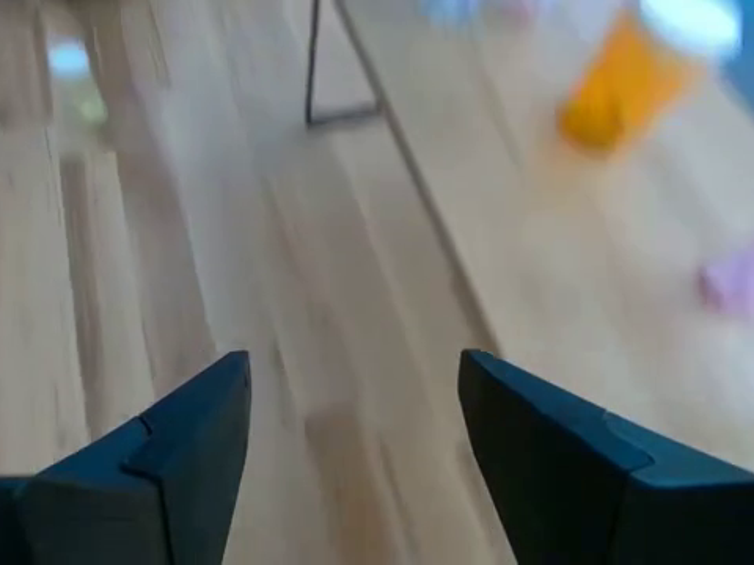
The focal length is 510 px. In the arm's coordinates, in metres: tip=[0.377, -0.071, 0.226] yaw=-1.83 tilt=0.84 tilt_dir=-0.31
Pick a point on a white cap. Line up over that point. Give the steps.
White cap: at (690, 38)
Spot straight below the gripper: (310, 487)
Gap right in the picture ~ 0.131 m
Gap up in the picture ~ 0.137 m
Picture right, in the arm's axes = (cos(yaw), sin(yaw)) = (cos(-1.83), sin(-1.83)) = (-0.256, -0.967)
Picture up, in the arm's axes = (-sin(yaw), cos(yaw)) = (0.967, -0.256)
Move = gap right * picture right + gap up * picture up = 0.131 * (-0.256, -0.967) + 0.137 * (0.967, -0.256) = (0.099, -0.162) m
New position = tip + move = (0.377, -0.071) + (0.099, -0.162) = (0.476, -0.233) m
Length of the move = sqrt(0.099**2 + (-0.162)**2) = 0.190 m
Lined up already (within 0.02 m)? 0.190 >= 0.02, so no
